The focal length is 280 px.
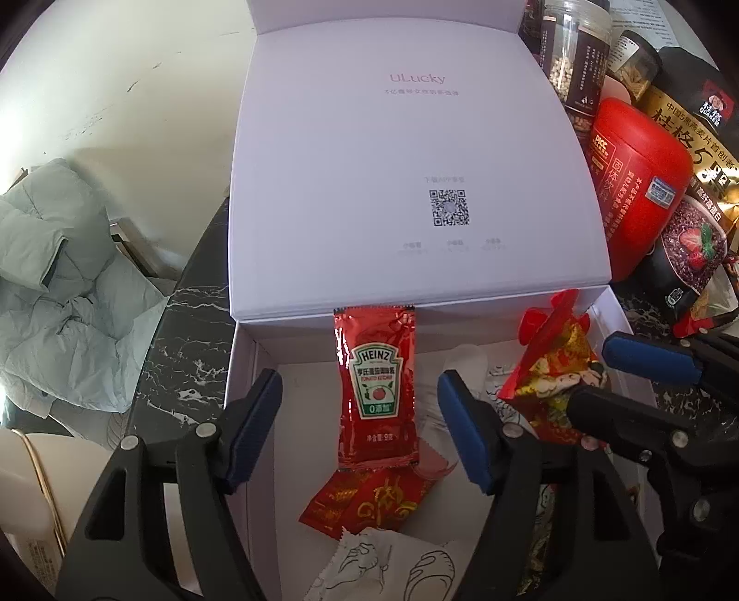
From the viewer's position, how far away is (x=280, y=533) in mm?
115

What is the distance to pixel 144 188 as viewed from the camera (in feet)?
1.398

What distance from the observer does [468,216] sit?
12.9 cm

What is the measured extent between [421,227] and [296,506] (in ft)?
0.538

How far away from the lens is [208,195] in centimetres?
44.9

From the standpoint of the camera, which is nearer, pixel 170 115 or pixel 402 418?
pixel 402 418

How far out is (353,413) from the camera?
0.387 ft

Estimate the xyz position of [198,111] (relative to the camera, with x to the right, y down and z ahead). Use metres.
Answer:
(-0.246, -0.280, 0.310)

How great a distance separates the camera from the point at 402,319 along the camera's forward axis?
0.128m

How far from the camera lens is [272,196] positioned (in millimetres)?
132

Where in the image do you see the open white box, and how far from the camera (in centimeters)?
[245, 370], 13.2 centimeters

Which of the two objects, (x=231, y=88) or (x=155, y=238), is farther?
(x=155, y=238)

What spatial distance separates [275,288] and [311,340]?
3.6 cm

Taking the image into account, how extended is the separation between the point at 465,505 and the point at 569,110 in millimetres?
279

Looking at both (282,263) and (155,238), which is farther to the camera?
(155,238)

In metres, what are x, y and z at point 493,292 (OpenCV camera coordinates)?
(0.065, -0.002, 0.128)

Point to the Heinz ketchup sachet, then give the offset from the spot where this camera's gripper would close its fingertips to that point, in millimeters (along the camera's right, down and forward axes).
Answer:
[377, 393], offset (7, 8, -11)

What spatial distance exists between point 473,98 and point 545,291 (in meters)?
0.121

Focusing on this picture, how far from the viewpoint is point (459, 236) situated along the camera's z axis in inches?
5.06
